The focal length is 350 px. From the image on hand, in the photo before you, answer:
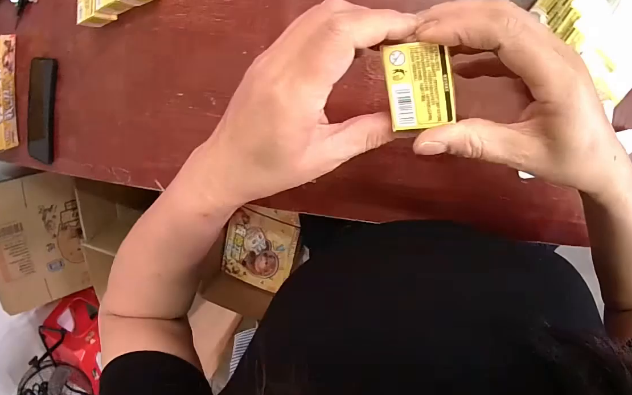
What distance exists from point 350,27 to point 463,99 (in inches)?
8.62

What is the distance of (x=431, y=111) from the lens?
0.574ft

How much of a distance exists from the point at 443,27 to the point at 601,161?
11.8 cm

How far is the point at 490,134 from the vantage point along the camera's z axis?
0.542 ft

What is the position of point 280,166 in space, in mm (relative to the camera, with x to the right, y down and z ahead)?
(-20, -17, 193)

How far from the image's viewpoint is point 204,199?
21.5 cm

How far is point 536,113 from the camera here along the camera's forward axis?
0.15 metres

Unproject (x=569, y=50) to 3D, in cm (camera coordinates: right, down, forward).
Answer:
(12.9, -7.8, 13.4)

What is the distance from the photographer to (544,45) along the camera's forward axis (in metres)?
0.13

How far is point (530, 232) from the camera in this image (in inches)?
11.58

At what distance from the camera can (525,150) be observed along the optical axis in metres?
0.16

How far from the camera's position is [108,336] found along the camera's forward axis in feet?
0.83

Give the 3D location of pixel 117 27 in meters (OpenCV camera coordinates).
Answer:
(-0.265, -0.214, 0.361)

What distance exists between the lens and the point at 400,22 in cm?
15.3
